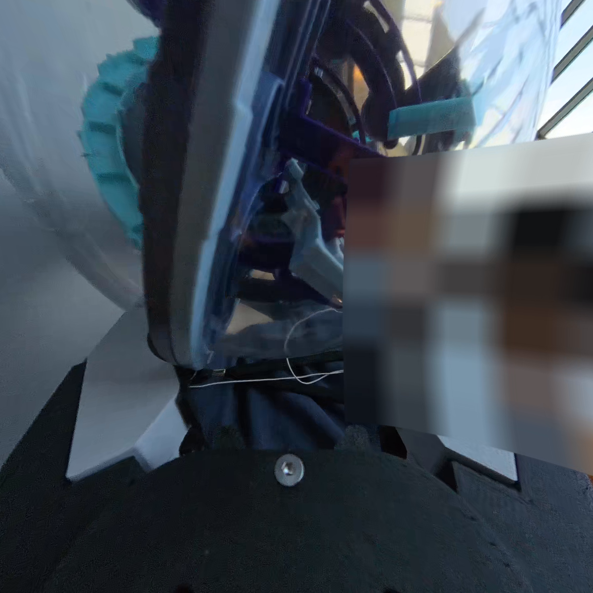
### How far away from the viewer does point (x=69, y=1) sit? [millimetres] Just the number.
188

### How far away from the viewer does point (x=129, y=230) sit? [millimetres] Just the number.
70

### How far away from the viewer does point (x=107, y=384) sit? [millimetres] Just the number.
72

